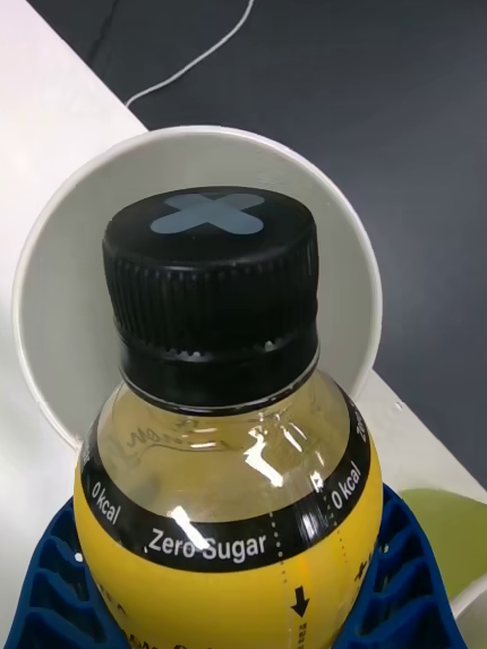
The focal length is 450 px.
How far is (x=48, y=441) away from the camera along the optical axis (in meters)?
0.466

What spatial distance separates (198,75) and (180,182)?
117.3 centimetres

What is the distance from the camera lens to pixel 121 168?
27.1cm

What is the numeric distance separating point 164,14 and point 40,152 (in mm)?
1101

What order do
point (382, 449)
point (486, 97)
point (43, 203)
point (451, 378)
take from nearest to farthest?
point (382, 449), point (43, 203), point (451, 378), point (486, 97)

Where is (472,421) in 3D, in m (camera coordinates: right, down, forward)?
(0.597, 0.254, 1.159)

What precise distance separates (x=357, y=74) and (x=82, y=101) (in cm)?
103.6

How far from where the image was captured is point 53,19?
133.9 cm

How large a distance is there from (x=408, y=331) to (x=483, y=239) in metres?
0.327

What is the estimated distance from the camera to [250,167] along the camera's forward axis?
28.4 cm

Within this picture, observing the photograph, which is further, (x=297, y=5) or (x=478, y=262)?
(x=297, y=5)

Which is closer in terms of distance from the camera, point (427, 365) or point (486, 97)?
point (427, 365)

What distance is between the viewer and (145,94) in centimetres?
129.5

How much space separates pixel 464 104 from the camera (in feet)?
4.145

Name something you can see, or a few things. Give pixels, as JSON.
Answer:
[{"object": "plastic bottle", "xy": [222, 443]}]

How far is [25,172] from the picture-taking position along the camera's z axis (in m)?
0.501

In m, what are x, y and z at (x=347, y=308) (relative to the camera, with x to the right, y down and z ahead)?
(0.066, -0.010, 0.285)

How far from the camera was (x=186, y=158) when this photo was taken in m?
0.284
